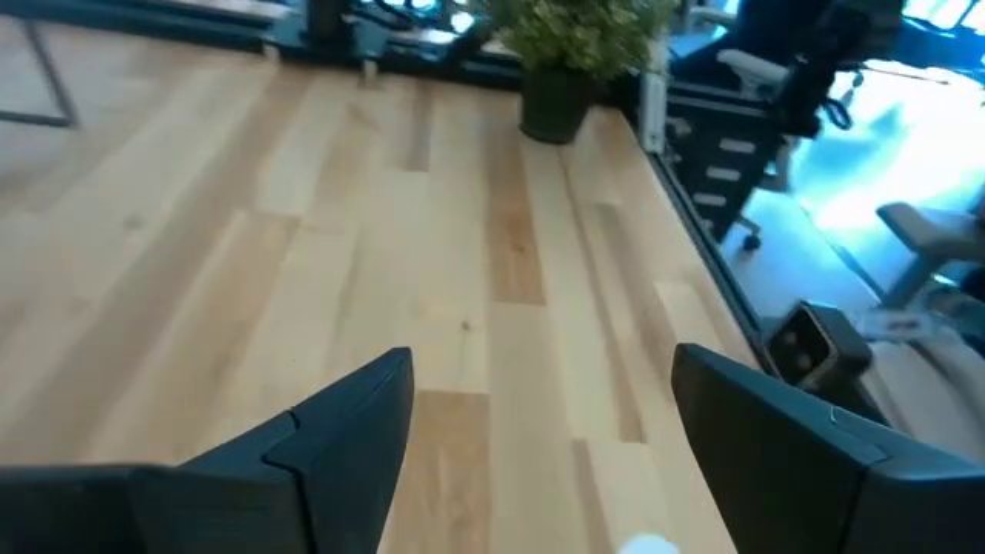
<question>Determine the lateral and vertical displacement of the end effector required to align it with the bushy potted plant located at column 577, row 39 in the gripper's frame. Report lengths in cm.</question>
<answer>right: 5.2 cm, then up: 10.2 cm</answer>
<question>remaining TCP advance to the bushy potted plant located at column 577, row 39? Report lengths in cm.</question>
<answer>33.7 cm</answer>
